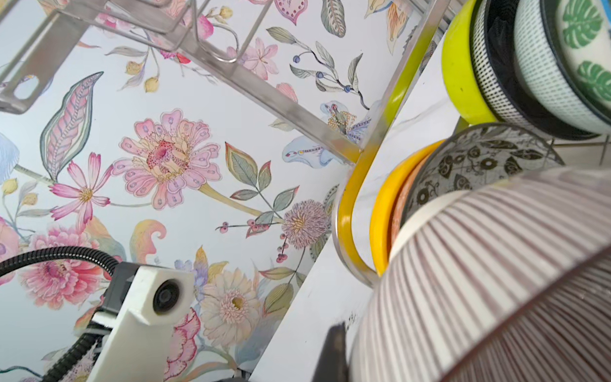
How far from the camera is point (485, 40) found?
0.166m

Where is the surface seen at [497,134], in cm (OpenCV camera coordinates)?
(10.5, -2.9, 16.4)

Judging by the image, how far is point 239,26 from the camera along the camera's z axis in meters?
0.543

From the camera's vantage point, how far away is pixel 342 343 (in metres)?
0.086

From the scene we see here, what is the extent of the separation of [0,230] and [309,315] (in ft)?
1.518

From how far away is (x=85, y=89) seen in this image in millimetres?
531

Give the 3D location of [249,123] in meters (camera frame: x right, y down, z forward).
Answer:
(-0.093, -0.112, 0.586)

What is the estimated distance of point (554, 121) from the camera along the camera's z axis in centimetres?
16.9

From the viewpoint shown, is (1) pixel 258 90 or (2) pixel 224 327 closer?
(1) pixel 258 90

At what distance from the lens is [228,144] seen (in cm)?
58.9

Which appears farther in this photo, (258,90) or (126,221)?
(126,221)

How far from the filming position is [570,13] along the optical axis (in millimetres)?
127

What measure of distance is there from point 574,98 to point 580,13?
0.036m

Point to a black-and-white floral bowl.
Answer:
(477, 156)

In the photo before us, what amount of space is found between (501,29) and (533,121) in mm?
53

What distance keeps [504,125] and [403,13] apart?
51.7cm

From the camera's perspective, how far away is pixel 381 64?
59.9cm

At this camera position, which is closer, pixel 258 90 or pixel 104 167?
pixel 258 90
